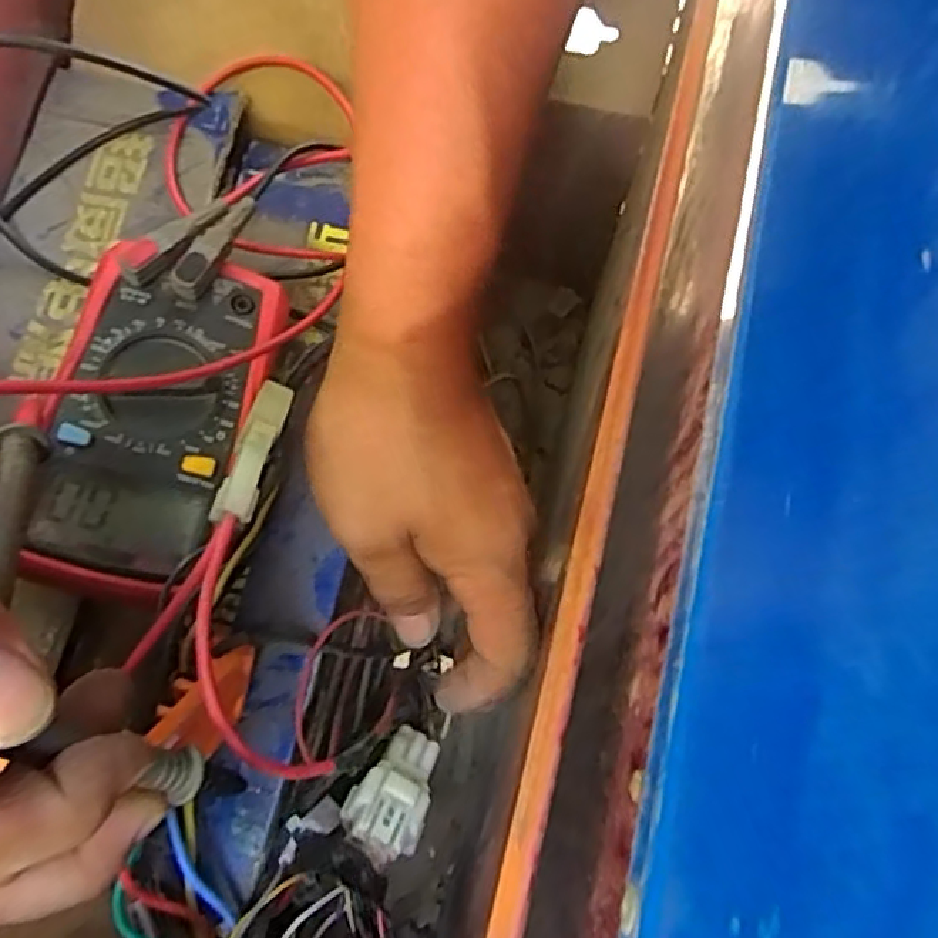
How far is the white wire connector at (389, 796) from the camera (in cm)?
29.9
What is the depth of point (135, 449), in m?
0.282
